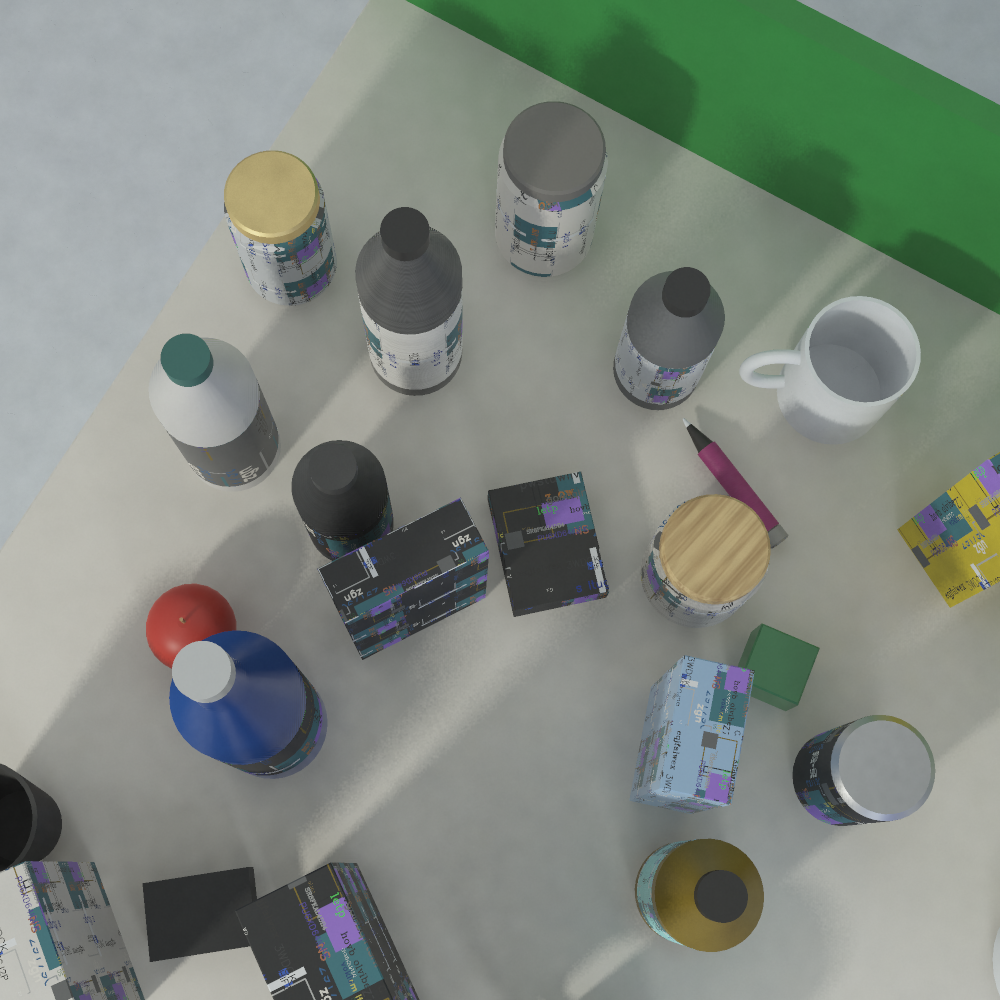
<question>Compute the depth of pixel (283, 169) in camera coordinates.</question>
<answer>The camera is separated from pixel (283, 169) by 102.3 cm.</answer>
<question>Compute the depth of pixel (815, 360) in camera coordinates.</question>
<answer>The camera is separated from pixel (815, 360) by 113.1 cm.</answer>
<question>Compute the depth of the marker near (734, 482) in camera coordinates.</question>
<answer>The camera is separated from the marker near (734, 482) by 109.5 cm.</answer>
<question>Compute the depth of the bottle near (215, 412) in camera coordinates.</question>
<answer>The camera is separated from the bottle near (215, 412) by 95.1 cm.</answer>
<question>Compute the depth of the jar near (549, 188) in camera coordinates.</question>
<answer>The camera is separated from the jar near (549, 188) by 100.7 cm.</answer>
<question>Compute the depth of the box near (547, 544) in camera coordinates.</question>
<answer>The camera is separated from the box near (547, 544) by 106.8 cm.</answer>
<question>What depth would a depth sensor at the camera report for pixel (741, 481)?</question>
<answer>The distance between the lens and pixel (741, 481) is 109.6 cm.</answer>
<question>Who's closer to the camera, pixel (300, 315) or pixel (276, 127)?</question>
<answer>Measured from the camera, the closer of pixel (300, 315) and pixel (276, 127) is pixel (300, 315).</answer>
